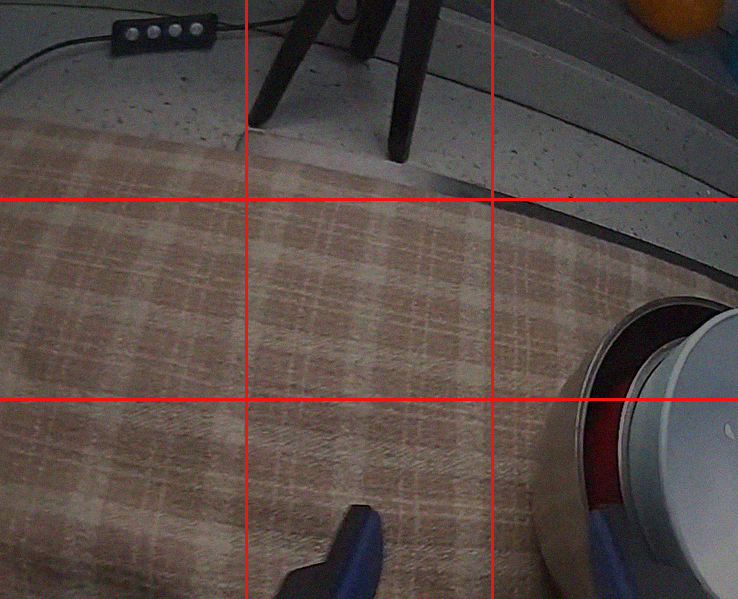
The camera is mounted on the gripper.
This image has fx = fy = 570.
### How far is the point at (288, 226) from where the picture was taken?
approximately 253 millimeters

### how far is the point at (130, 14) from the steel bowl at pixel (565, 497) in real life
approximately 395 millimeters

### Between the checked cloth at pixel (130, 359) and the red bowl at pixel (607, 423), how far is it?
approximately 172 millimeters

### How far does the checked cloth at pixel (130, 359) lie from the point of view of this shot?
approximately 205 millimeters

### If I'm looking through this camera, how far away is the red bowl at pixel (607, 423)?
approximately 162 millimeters

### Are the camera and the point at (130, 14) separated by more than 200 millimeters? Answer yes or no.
yes

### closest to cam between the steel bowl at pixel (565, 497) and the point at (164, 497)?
the steel bowl at pixel (565, 497)

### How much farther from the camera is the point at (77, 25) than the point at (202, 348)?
approximately 112 millimeters

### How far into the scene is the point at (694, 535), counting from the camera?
approximately 134 millimeters

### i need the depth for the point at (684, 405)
approximately 158 millimeters

